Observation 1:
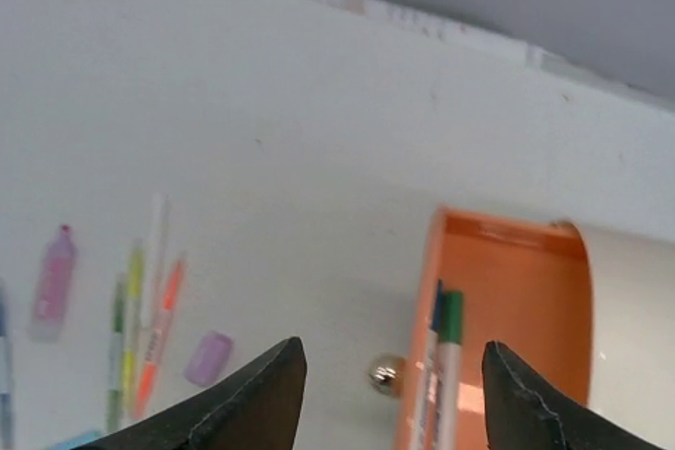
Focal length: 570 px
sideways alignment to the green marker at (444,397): right: 21 mm
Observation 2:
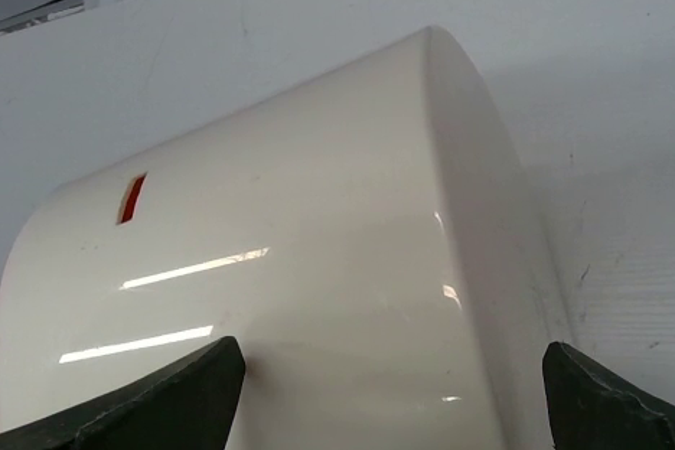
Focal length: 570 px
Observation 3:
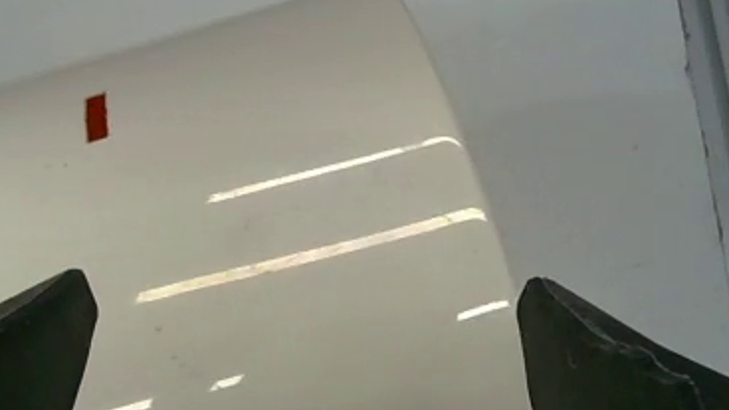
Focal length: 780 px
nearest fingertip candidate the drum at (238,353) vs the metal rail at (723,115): the drum
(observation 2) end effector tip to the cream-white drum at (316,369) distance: 20 mm
